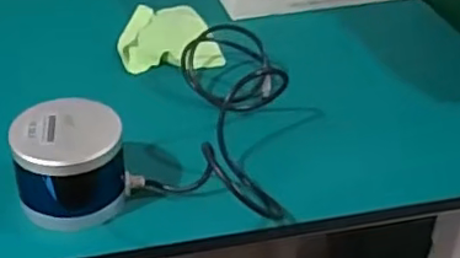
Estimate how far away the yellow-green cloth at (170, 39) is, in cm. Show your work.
Opposite edges: (118, 55), (220, 47)
Physical span ~ 12.6 cm
Span in pixels = sqrt((220 - 118)**2 + (55 - 47)**2) = 102 px
Focal length ~ 720 px
Depth = focal length * physical span / span in pixels = 720 * 12.6 / 102 = 88.9 cm
